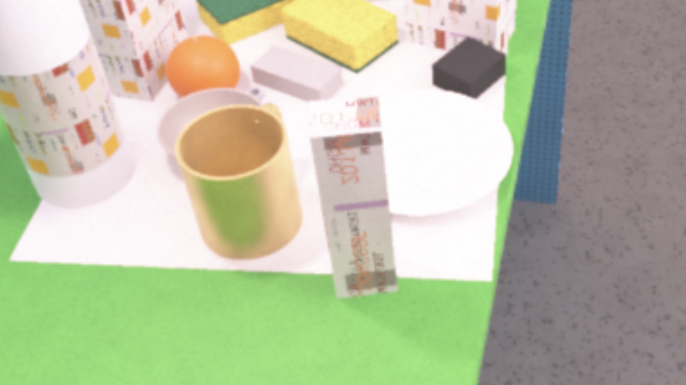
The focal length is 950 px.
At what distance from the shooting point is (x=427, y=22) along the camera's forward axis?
1.010 m

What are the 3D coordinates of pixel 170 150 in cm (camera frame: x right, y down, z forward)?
(-15.4, -4.0, 90.4)

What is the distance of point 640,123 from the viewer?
80.90 inches

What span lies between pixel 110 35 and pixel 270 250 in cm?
28.0

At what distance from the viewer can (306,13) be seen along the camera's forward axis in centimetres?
102.9

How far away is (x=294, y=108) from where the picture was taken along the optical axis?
3.228 ft

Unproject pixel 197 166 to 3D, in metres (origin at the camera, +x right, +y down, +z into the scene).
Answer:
(-0.123, -0.024, 0.856)

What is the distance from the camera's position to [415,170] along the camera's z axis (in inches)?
35.42

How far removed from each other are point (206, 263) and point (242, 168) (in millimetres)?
95

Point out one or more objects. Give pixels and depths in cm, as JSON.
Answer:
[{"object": "sponge", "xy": [245, 4], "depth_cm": 105.9}, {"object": "box", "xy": [353, 193], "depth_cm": 72.0}, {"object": "mug", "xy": [249, 200], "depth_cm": 80.0}]

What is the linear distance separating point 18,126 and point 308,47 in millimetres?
317

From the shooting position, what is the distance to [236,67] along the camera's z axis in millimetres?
976

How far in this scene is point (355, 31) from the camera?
39.35 inches

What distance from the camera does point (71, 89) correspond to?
83.0cm
